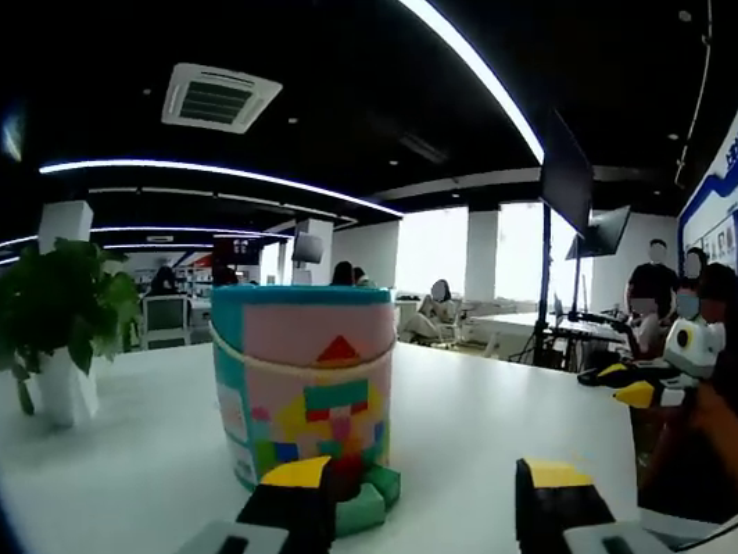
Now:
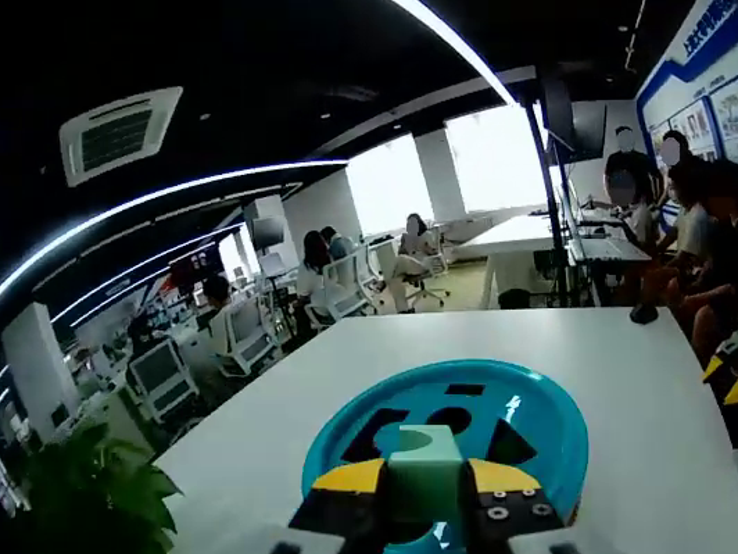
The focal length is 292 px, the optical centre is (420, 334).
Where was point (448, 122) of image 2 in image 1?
[503, 206]
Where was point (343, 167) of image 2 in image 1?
[398, 219]
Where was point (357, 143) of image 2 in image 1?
[417, 201]
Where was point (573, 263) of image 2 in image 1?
[550, 335]
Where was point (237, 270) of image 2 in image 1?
[271, 277]
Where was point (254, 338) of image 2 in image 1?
hidden
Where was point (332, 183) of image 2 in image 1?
[383, 232]
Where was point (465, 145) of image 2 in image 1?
[512, 232]
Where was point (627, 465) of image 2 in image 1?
[497, 458]
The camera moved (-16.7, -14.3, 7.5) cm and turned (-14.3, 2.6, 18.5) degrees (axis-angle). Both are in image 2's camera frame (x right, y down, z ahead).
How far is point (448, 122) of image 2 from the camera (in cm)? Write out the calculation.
Same point in image 1: (503, 206)
Lens distortion: too large to triangulate
Depth ≈ 392.3 cm
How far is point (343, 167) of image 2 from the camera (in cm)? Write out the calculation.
Same point in image 1: (398, 219)
Lens distortion: too large to triangulate
Depth ≈ 488.7 cm
